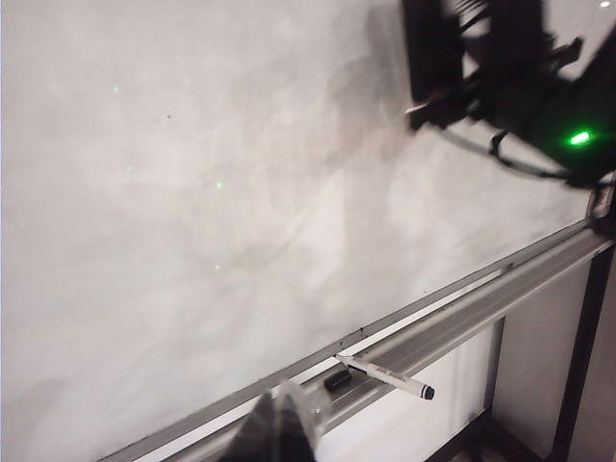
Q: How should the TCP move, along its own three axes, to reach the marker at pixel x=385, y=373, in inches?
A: right: 3.4 in, down: 12.3 in, forward: 11.9 in
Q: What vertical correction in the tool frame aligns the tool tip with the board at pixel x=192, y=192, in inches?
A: down: 2.8 in
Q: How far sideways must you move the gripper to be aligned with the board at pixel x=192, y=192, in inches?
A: left: 3.9 in
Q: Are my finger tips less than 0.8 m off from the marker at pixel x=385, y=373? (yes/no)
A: yes
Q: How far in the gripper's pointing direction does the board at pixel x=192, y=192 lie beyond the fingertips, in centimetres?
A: 27.7 cm
